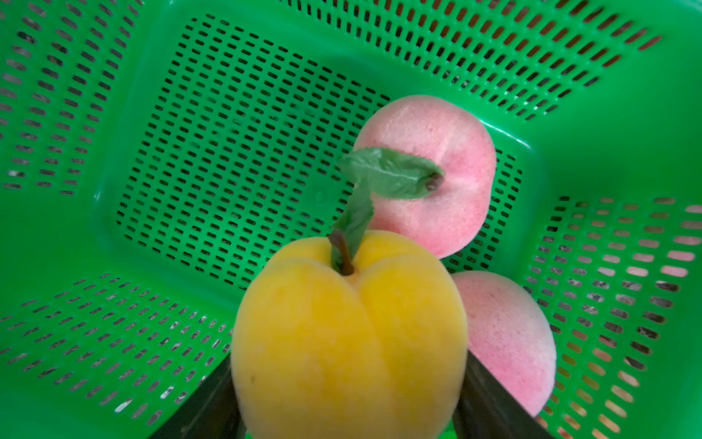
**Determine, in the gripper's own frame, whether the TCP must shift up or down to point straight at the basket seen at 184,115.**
Shift up.

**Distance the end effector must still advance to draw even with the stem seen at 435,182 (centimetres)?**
Roughly 3.9 centimetres ahead of the tips.

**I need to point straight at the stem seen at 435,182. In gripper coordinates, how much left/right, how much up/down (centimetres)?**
The gripper should go 3.7 centimetres right and 5.4 centimetres up.

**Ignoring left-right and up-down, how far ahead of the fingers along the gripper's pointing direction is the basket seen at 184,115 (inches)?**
Approx. 5.2 inches.

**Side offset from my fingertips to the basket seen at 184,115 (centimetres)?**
Just about 12.1 centimetres left.

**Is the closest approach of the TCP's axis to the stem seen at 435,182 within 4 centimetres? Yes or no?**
No

